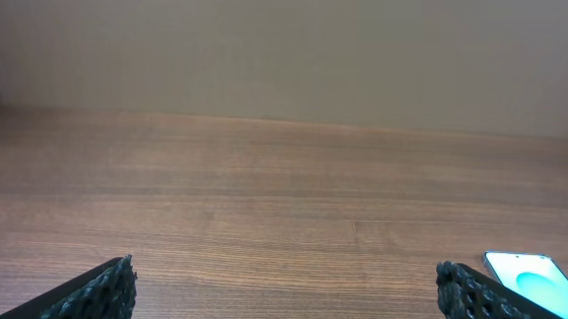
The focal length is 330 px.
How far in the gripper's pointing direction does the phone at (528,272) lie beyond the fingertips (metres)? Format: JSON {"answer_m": 0.17}
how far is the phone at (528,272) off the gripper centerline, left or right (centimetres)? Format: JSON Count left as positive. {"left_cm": -23}
